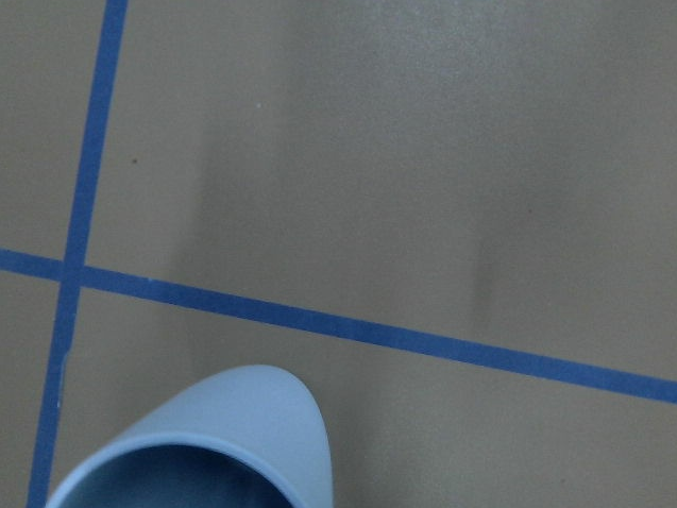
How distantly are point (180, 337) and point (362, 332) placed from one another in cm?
8.5

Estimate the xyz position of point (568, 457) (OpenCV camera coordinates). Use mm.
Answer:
(105, 93, 224)

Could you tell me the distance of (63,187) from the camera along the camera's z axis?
22.5 centimetres

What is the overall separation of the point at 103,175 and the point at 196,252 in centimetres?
5.5

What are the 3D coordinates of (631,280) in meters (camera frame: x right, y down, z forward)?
(0.130, 0.012, 0.217)

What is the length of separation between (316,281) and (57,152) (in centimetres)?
13.2

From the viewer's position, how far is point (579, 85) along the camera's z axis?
0.695ft

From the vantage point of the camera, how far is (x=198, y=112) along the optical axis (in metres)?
0.220

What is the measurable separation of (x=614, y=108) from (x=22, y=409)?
0.304 meters

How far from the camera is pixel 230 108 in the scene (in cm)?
21.9

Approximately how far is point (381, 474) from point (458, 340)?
0.073 meters

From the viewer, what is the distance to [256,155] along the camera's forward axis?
0.722 ft

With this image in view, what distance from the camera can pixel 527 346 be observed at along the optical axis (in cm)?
22.1

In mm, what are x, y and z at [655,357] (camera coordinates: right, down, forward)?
(142, 47, 219)

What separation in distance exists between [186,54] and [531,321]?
195 millimetres

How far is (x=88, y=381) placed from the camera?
0.759 feet

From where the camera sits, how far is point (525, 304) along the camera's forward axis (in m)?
0.220

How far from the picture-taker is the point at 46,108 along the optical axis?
0.222 meters

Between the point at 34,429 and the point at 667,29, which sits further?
the point at 34,429
